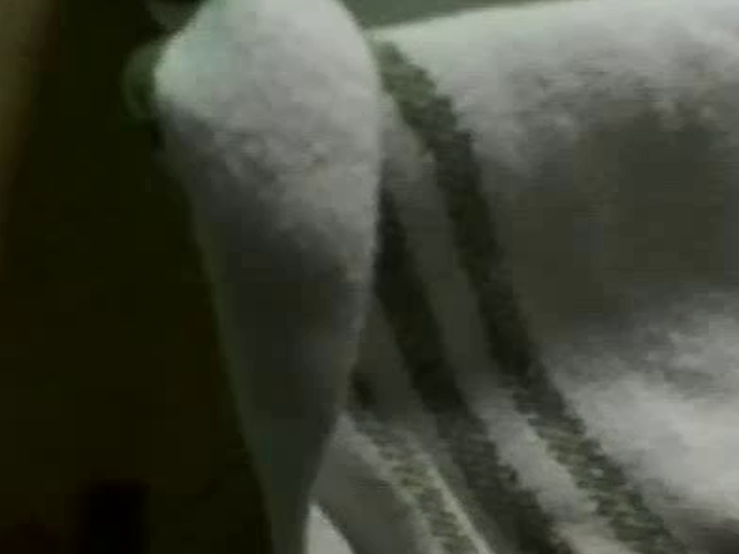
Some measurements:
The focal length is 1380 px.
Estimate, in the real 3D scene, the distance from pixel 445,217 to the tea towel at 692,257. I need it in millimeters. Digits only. 39
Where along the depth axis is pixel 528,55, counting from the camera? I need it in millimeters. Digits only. 171
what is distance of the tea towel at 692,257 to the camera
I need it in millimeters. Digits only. 189
